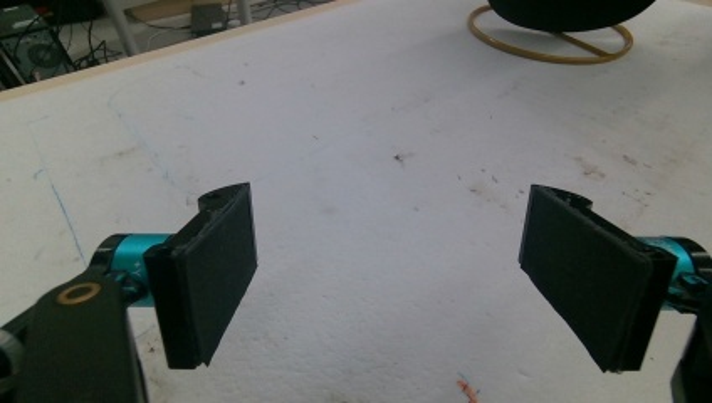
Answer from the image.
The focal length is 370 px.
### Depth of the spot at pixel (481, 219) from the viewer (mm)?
196 millimeters

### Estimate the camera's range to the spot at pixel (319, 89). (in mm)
298 millimeters

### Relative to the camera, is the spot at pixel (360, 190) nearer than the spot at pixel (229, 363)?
nope

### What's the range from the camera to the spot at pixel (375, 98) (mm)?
289 millimeters

